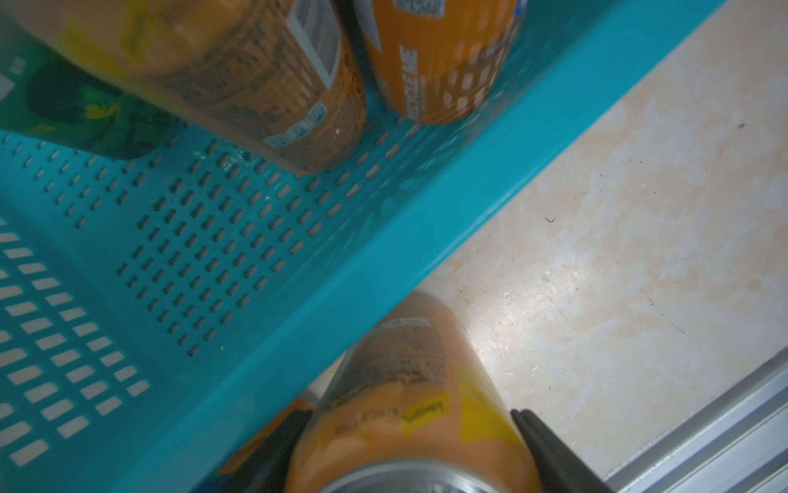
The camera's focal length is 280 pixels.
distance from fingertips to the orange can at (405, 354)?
roughly 3.0 cm
